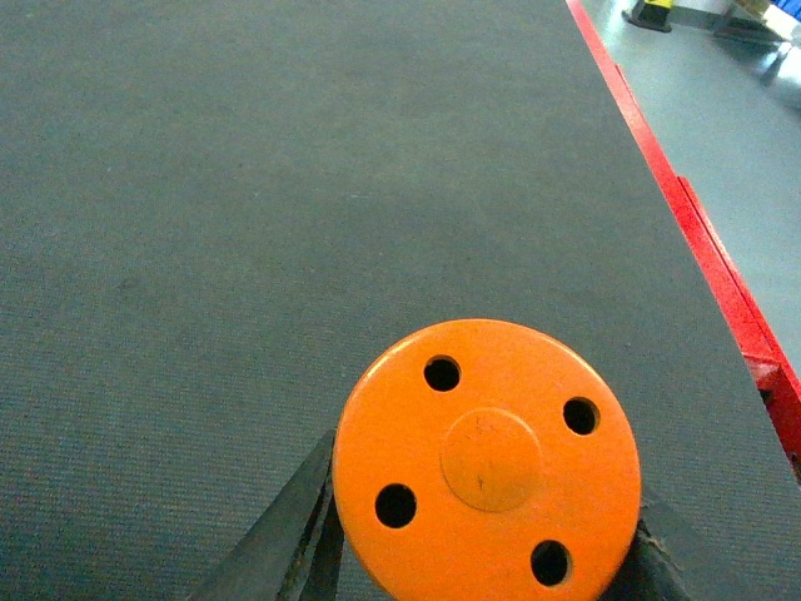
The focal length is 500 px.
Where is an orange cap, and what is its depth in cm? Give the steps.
Pixel: (488, 457)
Edge pixels: (333, 460), (637, 460)
Apparent size = 637 - 333 = 304 px
Actual size ≈ 4.5 cm
Distance = focal length × actual size / apparent size = 500 × 4.5 / 304 = 7.4 cm
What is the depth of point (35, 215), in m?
0.308
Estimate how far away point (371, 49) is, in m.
0.561
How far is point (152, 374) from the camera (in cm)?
25.0
